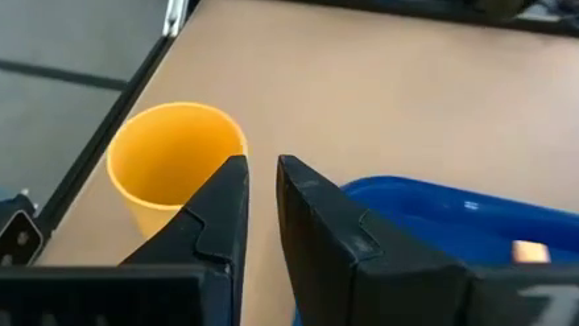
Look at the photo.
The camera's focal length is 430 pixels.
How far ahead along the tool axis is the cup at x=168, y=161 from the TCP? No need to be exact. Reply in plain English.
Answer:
The approach-axis offset between the TCP and the cup at x=168, y=161 is 17 cm.
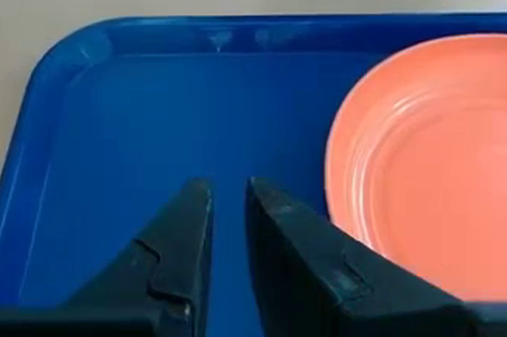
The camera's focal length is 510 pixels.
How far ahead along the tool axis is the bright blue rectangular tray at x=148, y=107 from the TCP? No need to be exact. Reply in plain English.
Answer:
The approach-axis offset between the TCP and the bright blue rectangular tray at x=148, y=107 is 24 cm.
